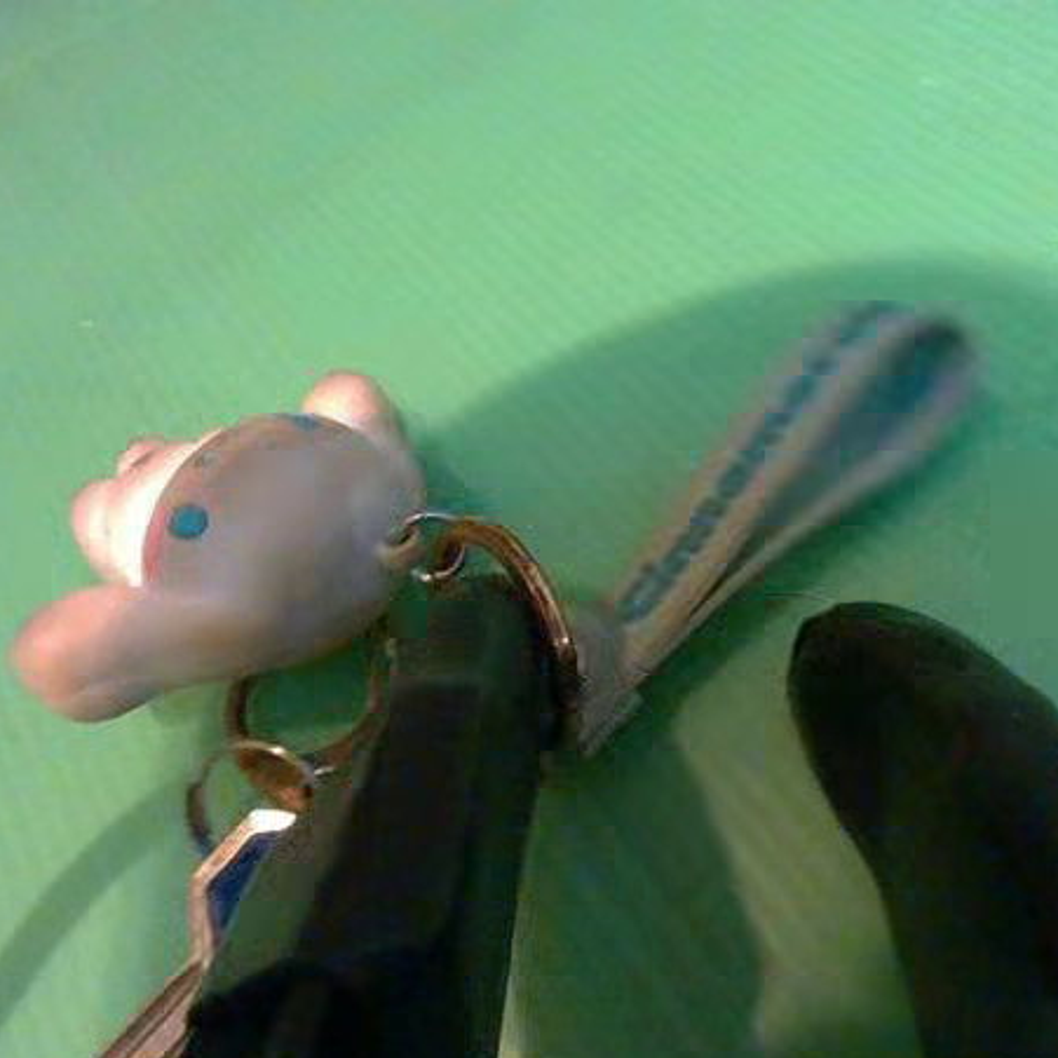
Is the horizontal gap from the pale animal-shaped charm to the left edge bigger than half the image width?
No.
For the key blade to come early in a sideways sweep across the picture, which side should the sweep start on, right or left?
Left.
